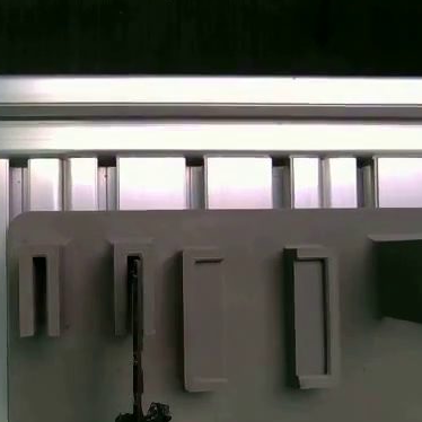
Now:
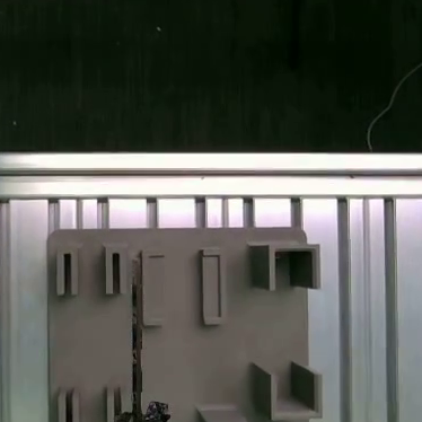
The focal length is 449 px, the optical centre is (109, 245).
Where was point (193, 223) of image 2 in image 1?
[268, 202]
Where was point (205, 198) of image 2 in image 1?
[291, 156]
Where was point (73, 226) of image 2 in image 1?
[55, 206]
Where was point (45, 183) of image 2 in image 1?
[5, 131]
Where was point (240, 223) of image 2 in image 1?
[353, 202]
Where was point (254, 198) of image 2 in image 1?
[376, 156]
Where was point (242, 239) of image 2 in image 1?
[359, 230]
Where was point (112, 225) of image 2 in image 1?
[123, 204]
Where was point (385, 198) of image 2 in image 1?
out of view
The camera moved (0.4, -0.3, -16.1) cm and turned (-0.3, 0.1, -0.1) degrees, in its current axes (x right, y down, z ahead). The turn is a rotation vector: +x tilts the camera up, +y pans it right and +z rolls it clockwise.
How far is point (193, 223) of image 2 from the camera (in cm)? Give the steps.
In image 1: (268, 202)
Lens distortion: small
Corrected for the turn = (268, 202) rotated by (0.3, -0.1, 0.1) degrees = (267, 200)
Shift in x = 267 - 193 = 74 px
Pixels from centre = 267 - 109 = 158 px
Depth = (focal length × move right - pixels from centre × move ahead) / shift = (449 × 0.4 - 158 × (-16.1)) / 74 = (179.6 - (-2543.8)) / 74 = 2723.4 / 74 = 36.8 cm
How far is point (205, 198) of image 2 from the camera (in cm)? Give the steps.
In image 1: (291, 156)
Lens distortion: small
Corrected for the turn = (291, 156) rotated by (0.3, -0.1, 0.1) degrees = (290, 154)
Shift in x = 290 - 205 = 85 px
Pixels from centre = 290 - 109 = 181 px
Depth = (focal length × move right - pixels from centre × move ahead) / shift = (449 × 0.4 - 181 × (-16.1)) / 85 = (179.6 - (-2914.1)) / 85 = 3093.7 / 85 = 36.4 cm
